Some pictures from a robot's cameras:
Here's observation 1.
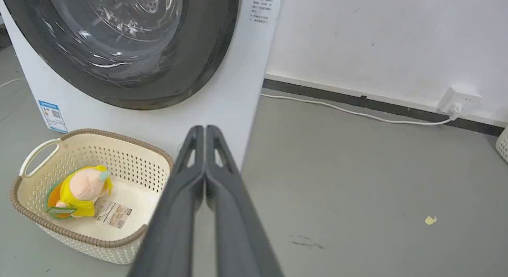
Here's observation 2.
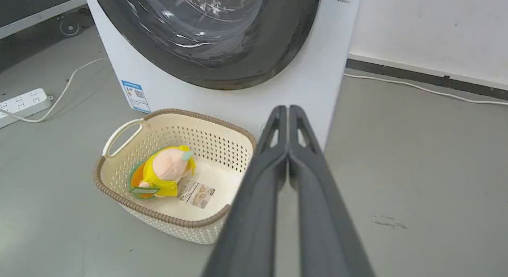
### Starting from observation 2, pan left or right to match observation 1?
right

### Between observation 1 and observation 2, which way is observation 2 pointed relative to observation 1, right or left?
left

